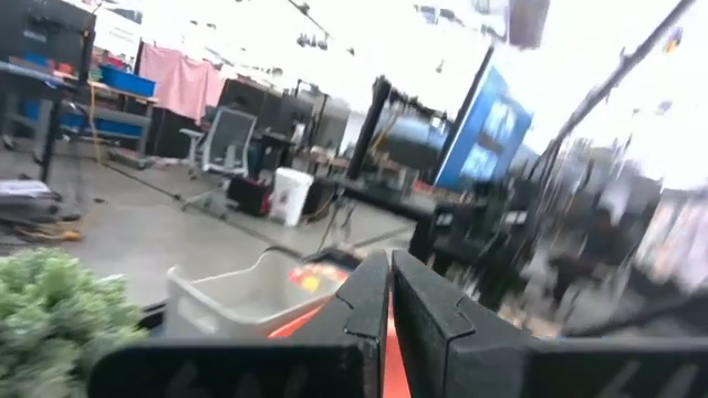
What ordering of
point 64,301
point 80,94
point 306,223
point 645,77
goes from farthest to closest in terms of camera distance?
1. point 306,223
2. point 645,77
3. point 80,94
4. point 64,301

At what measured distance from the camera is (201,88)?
5.354m

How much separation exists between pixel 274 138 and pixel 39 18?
2.431 metres

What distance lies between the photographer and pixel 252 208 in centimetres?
428.0

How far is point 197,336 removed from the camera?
37.0 centimetres

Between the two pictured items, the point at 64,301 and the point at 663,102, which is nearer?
the point at 64,301

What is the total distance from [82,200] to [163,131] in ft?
7.436

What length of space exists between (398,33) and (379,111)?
342.7 cm

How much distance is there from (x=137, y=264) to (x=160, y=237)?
21.94 inches

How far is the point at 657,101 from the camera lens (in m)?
3.482

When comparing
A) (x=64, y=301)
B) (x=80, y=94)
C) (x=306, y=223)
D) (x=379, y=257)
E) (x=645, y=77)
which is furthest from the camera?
(x=306, y=223)

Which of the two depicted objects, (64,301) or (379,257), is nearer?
(379,257)

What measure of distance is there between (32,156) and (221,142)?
1.793m

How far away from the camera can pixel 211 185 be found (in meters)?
4.796

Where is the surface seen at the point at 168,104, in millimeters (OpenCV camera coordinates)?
(-2741, -1425, 5175)

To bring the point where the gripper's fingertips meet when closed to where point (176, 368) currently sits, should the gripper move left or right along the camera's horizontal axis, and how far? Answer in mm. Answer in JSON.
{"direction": "left", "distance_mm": 28}

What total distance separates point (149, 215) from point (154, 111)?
2235 mm

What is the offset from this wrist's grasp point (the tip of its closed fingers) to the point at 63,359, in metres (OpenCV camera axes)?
(-0.178, 0.071, 0.093)

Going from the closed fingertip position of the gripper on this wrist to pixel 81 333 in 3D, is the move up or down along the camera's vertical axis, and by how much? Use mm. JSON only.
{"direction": "down", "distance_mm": 63}

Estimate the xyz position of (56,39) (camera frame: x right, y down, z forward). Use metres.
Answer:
(-2.092, -1.137, 2.470)

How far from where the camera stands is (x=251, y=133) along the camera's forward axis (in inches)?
158.96

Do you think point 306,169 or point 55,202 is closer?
point 55,202

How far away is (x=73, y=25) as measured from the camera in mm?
2501

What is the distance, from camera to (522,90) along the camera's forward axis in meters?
1.259

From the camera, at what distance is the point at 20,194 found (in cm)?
253.0

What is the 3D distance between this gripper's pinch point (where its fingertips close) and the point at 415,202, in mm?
1188

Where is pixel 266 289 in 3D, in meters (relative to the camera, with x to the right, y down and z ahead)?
(-0.141, 0.134, 0.553)
